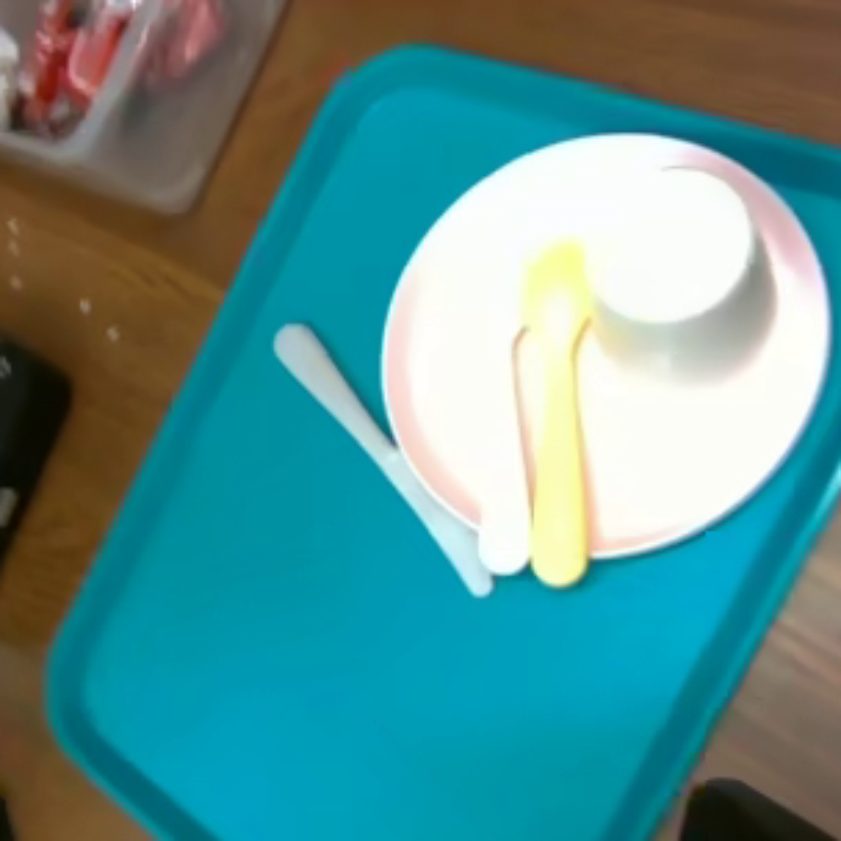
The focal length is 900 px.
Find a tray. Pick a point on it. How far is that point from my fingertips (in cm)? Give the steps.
Where the fingertips would meet: at (341, 824), depth ≈ 9.5 cm
Tray: at (402, 748), depth ≈ 40.7 cm
Ahead = object depth - fingertip depth = 40.7 - 9.5 = 31.2 cm
Right of the fingertips ≈ 2.7 cm
Down from the fingertips ≈ 8.0 cm
Total distance = sqrt(ahead^2 + right^2 + down^2) = sqrt(31.2^2 + 2.7^2 + 8.0^2) = 32.3 cm
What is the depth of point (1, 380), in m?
0.560
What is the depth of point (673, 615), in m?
0.366
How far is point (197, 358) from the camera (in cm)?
48.0
